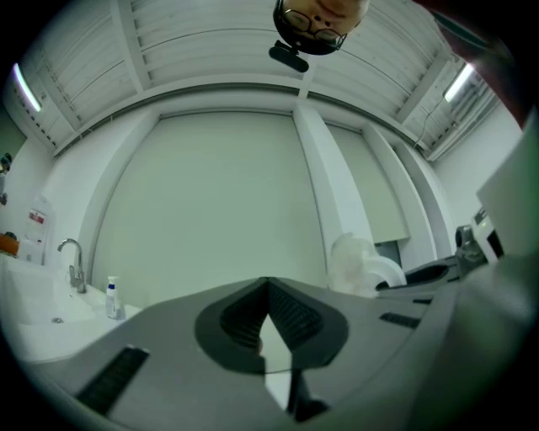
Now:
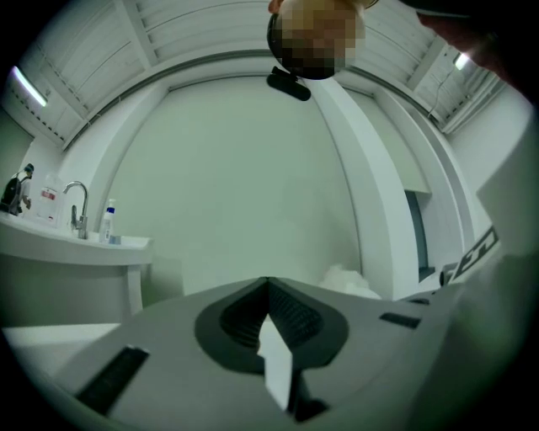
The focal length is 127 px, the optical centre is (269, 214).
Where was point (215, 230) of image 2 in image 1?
hidden
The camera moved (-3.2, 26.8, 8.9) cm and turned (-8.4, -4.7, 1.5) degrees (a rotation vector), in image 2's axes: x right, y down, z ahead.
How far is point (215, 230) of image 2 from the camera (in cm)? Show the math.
Same point in image 1: hidden, so can't triangulate
Depth ≈ 47.9 cm
